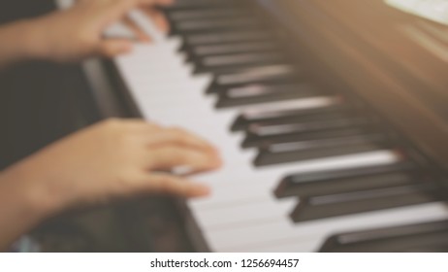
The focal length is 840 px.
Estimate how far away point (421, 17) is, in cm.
53.9
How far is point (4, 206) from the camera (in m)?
0.55
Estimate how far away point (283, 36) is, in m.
0.66
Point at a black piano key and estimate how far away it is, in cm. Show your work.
Location: (365, 201)
Edge pixels: (291, 215), (440, 191)
Size in the image = sqrt((440 - 291)**2 + (215 - 191)**2) = 151 px
Physical size ~ 9.0 cm
Distance = focal length * physical size / size in the image = 840 * 9.0 / 151 = 50.1 cm
